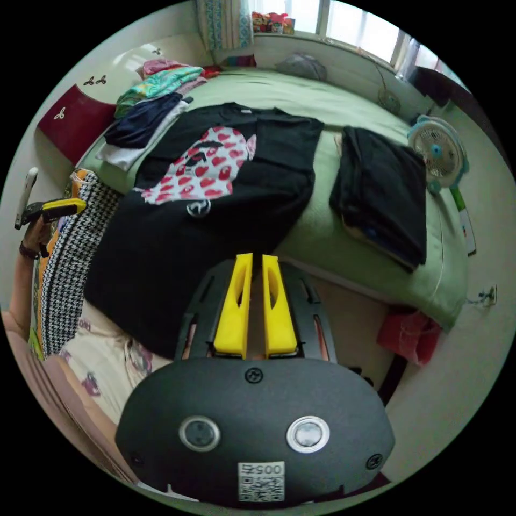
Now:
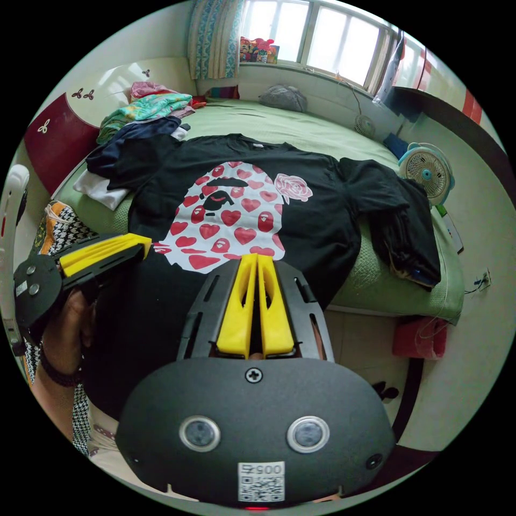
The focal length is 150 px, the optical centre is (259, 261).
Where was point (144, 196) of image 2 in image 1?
[148, 161]
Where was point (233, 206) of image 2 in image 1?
[205, 163]
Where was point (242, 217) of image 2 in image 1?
[208, 171]
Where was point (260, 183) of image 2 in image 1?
[234, 143]
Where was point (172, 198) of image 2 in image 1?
[167, 160]
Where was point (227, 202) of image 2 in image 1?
[202, 160]
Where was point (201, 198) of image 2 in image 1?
[186, 158]
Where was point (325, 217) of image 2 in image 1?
[282, 170]
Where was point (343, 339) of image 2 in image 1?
[325, 307]
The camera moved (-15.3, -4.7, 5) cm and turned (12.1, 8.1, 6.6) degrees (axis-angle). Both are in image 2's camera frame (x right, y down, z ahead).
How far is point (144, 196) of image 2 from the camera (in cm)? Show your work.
Same point in image 1: (148, 161)
Lens distortion: too large to triangulate
Estimated depth ≈ 28.5 cm
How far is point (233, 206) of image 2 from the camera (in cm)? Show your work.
Same point in image 1: (205, 163)
Lens distortion: too large to triangulate
Estimated depth ≈ 28.3 cm
